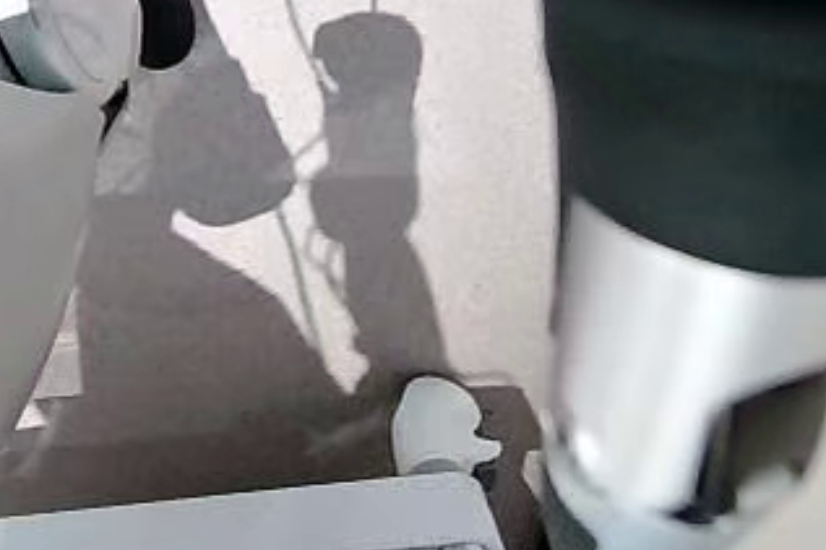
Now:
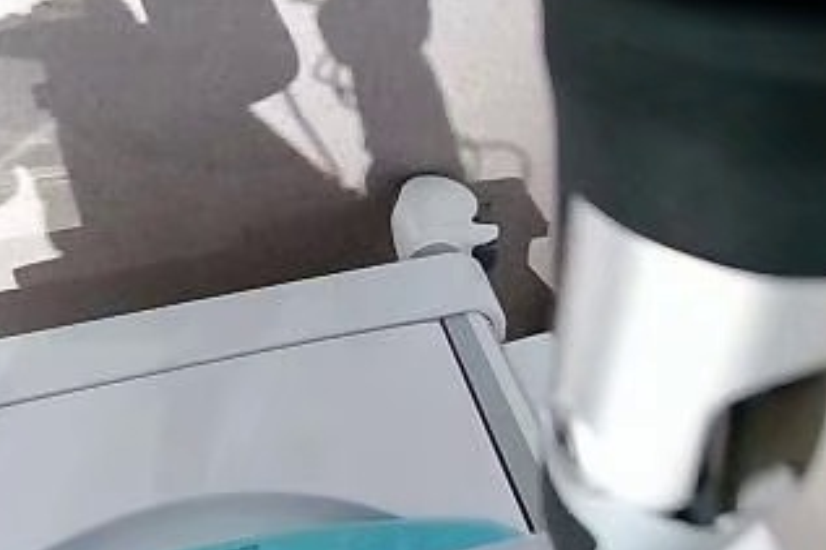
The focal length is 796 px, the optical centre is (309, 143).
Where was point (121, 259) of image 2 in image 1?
[117, 436]
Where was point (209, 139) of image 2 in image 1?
[224, 324]
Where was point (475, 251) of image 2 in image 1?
[476, 470]
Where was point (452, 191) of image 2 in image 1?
[453, 397]
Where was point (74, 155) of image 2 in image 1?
[89, 326]
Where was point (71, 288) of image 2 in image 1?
[67, 466]
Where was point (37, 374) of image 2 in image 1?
out of view
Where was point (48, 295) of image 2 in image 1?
[43, 473]
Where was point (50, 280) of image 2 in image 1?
[47, 455]
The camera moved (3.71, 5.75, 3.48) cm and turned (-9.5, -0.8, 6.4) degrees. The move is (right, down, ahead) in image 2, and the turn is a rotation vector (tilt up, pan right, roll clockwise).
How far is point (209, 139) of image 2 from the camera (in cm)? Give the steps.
Same point in image 1: (224, 324)
Lens distortion: small
With the camera's turn undone = (224, 324) rotated by (9.5, 0.8, -6.4) degrees = (250, 197)
Shift in y = 197 - 139 = 58 px
Pixels from centre = 197 - 143 = 54 px
Depth = (focal length * move down - pixels from centre * move ahead) / shift = (796 * 5.75 - 54 * 3.48) / 58 = (4577 - 187.92) / 58 = 4389.08 / 58 = 75.7 cm
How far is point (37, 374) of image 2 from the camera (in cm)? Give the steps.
Same point in image 1: out of view, so can't triangulate
Depth ~ 65.0 cm
